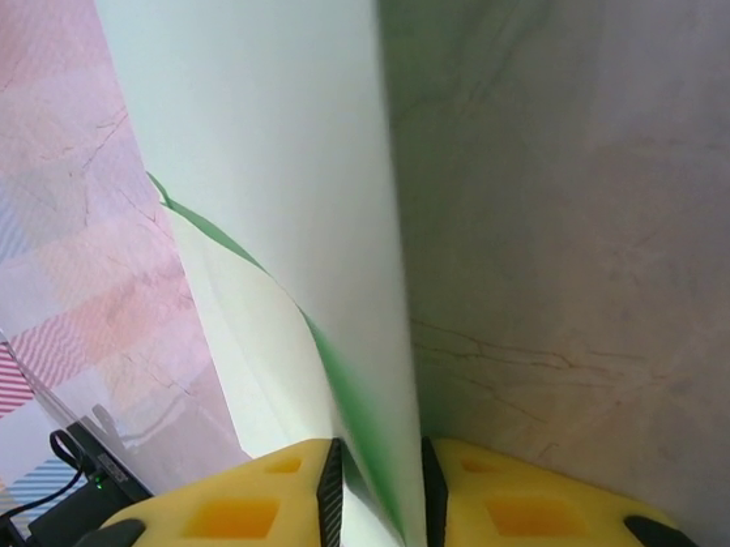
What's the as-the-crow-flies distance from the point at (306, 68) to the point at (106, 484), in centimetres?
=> 42.4
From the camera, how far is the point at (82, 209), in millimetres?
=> 167
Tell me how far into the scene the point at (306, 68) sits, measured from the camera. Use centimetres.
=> 6.8
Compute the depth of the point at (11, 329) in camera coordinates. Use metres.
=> 0.481
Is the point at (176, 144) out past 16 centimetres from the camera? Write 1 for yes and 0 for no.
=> 0
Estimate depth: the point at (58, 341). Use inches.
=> 12.8
